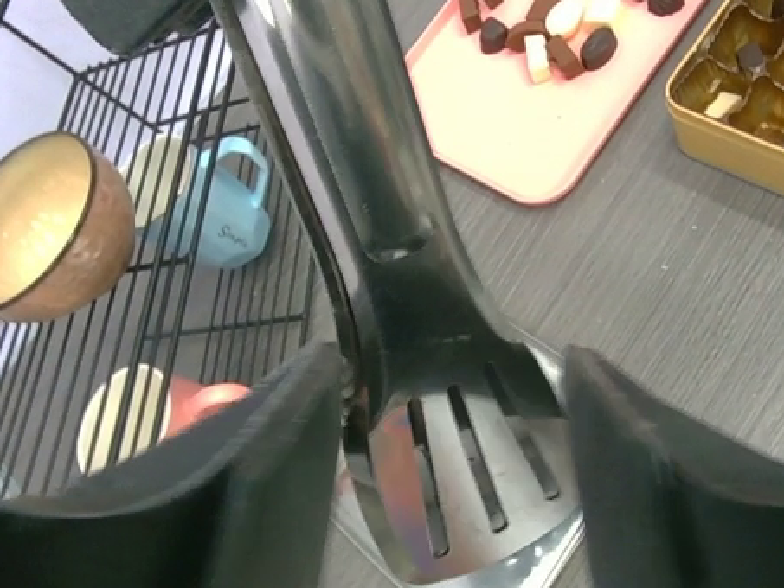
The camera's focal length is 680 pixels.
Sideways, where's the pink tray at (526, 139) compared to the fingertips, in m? 0.053 metres to the right
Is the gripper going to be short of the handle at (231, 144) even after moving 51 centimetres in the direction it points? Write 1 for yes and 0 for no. 0
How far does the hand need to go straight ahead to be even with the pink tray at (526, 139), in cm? 34.7 centimetres
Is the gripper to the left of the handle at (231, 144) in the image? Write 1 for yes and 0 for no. 0
